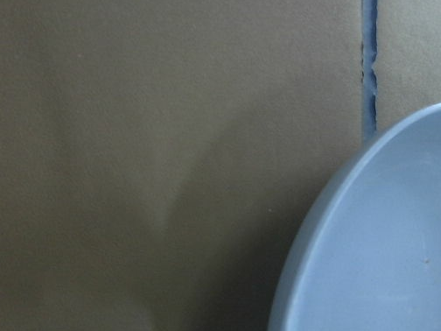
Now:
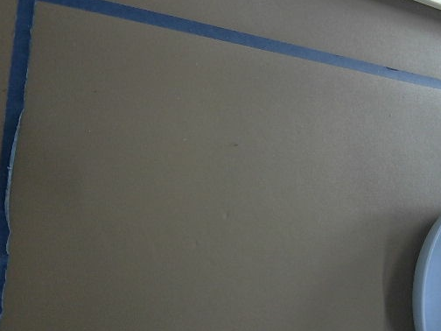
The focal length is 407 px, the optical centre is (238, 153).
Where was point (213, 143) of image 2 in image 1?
out of view
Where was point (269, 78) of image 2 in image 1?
out of view
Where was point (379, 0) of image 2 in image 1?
out of view
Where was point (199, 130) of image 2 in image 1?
out of view
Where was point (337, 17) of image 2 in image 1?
out of view
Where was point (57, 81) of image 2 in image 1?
out of view
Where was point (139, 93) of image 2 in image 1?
out of view
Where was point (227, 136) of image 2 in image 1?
out of view
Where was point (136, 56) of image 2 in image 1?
out of view
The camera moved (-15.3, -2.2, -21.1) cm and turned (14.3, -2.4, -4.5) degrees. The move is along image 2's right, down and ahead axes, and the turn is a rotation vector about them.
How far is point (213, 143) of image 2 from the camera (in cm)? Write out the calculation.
Same point in image 1: out of view, so can't triangulate
Depth by eye ≈ 29.3 cm
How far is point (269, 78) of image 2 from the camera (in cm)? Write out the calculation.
Same point in image 1: out of view, so can't triangulate
Depth by eye ≈ 31.8 cm
